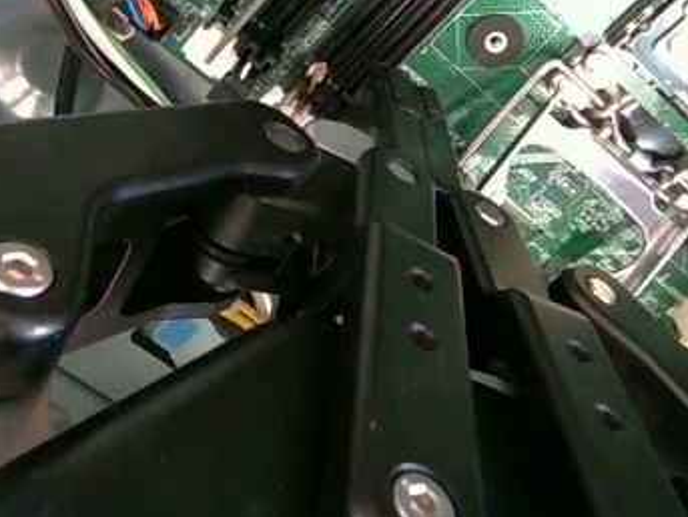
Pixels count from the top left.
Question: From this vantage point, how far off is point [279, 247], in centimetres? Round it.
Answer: 11 centimetres

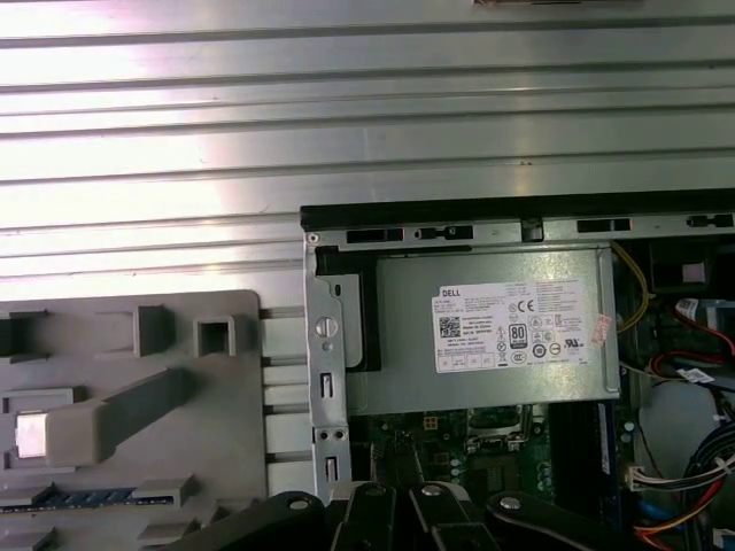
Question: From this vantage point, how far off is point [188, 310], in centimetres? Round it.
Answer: 37 centimetres

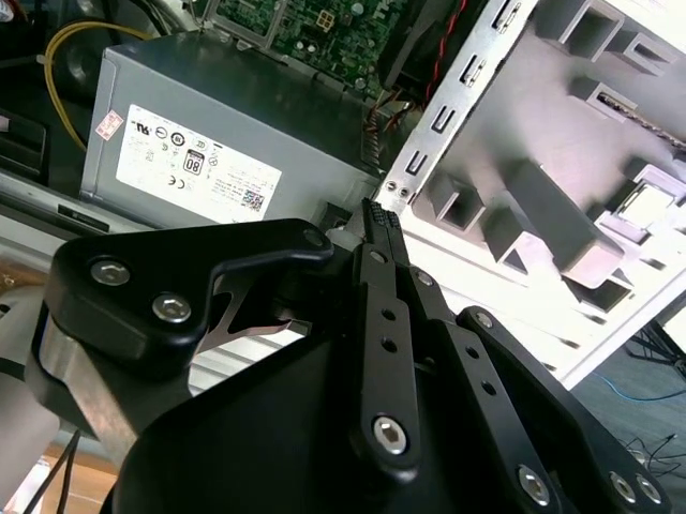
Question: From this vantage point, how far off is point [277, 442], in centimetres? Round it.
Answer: 6 centimetres

